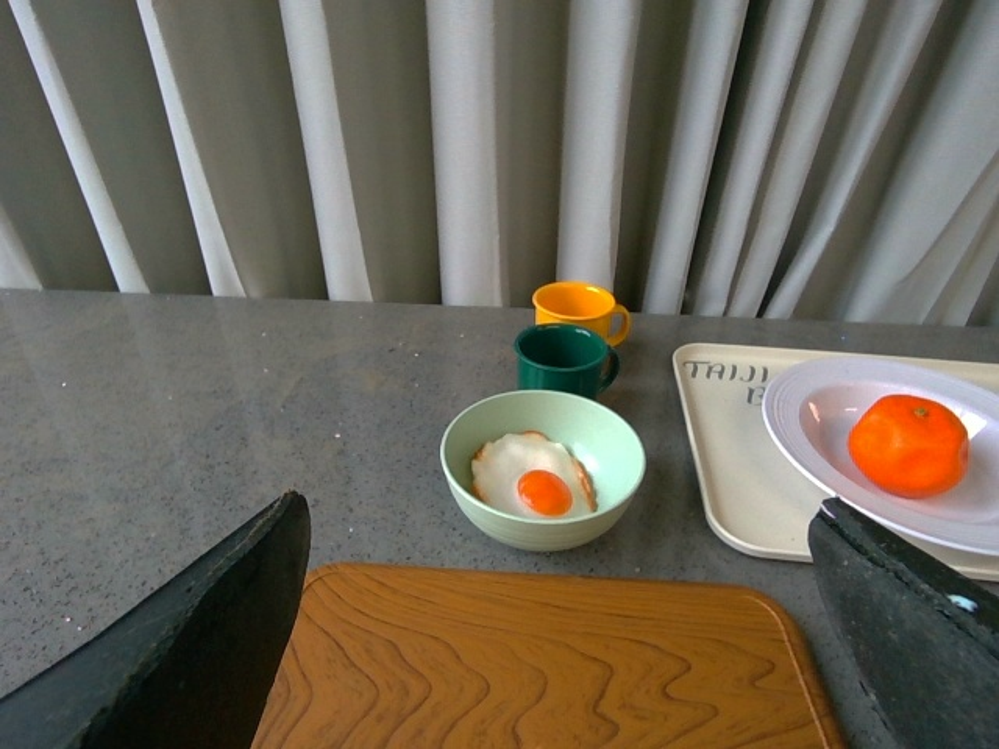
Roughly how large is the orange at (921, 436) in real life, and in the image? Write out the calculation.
Actual size ≈ 6.9 cm
Edge pixels: (876, 483), (949, 409)
Apparent size = √((949 - 876)² + (483 - 409)²) = 104 px
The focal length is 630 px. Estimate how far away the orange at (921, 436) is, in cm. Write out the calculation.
Depth = focal length × actual size / apparent size = 630 × 6.9 / 104 = 41.8 cm
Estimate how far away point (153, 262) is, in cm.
70.5
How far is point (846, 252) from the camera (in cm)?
64.7
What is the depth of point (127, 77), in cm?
60.4
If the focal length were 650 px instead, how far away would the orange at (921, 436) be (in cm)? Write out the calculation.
Depth = focal length × actual size / apparent size = 650 × 6.9 / 104 = 43.1 cm
